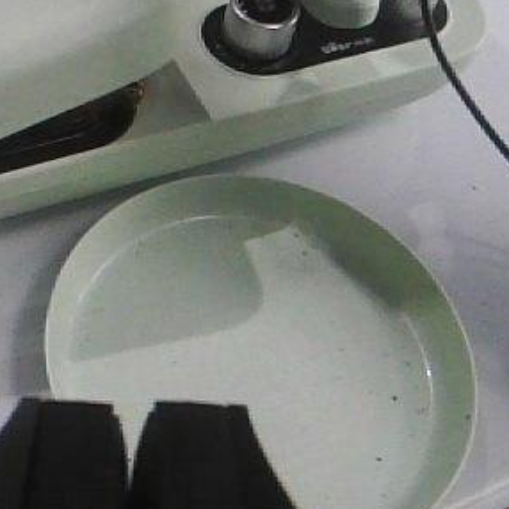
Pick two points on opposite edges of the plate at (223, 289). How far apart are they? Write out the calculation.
True size ≈ 18.7 cm
Opposite edges: (83, 237), (468, 453)
Apparent size = √((468 − 83)² + (453 − 237)²) = 441 px
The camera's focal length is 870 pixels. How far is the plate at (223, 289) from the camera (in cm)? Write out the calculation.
Depth = focal length × true size ÷ apparent size = 870 × 18.7 ÷ 441 = 36.9 cm
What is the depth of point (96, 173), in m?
0.384
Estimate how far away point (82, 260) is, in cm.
39.4
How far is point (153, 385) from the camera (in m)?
0.374
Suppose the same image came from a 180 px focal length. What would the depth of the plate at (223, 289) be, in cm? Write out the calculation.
Depth = focal length × true size ÷ apparent size = 180 × 18.7 ÷ 441 = 7.6 cm
